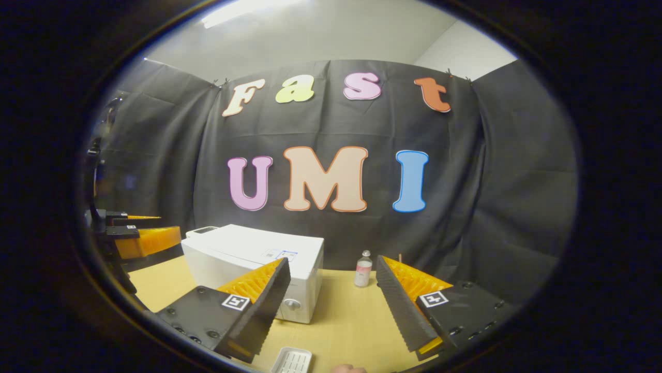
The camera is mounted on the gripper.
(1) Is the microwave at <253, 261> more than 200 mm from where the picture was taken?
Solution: yep
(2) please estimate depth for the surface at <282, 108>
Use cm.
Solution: 70.9 cm
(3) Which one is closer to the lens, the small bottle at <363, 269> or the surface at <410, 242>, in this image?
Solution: the small bottle at <363, 269>
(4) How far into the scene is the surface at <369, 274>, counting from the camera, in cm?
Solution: 56.1 cm
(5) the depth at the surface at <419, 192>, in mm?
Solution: 660 mm
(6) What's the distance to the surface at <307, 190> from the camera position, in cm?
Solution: 70.8 cm
